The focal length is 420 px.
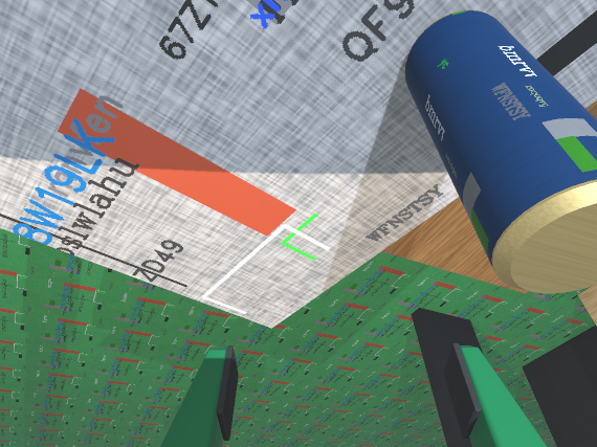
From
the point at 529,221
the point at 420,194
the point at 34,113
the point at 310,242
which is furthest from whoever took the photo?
the point at 310,242

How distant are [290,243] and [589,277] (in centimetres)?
21.0

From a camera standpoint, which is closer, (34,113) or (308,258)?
(34,113)

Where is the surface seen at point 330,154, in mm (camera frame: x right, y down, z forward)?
(20, -43, 265)

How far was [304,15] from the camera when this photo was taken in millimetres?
204

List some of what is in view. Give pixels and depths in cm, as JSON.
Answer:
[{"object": "can", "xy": [525, 158], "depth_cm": 13.1}]

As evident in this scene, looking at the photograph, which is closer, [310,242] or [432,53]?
[432,53]

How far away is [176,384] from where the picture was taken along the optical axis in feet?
7.299

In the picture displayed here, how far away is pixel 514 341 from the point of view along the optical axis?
208.9 centimetres

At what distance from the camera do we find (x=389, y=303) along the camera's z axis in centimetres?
177.6

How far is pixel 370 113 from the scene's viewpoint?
24.5 centimetres

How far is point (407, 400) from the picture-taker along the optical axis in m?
2.556

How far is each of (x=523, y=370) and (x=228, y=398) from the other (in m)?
2.662

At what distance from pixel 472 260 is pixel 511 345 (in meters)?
2.076

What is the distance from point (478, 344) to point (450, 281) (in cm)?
36.0

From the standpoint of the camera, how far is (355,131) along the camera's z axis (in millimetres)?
254

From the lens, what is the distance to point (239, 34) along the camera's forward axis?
8.22 inches

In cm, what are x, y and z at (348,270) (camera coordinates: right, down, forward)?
(4.2, 3.9, 35.3)
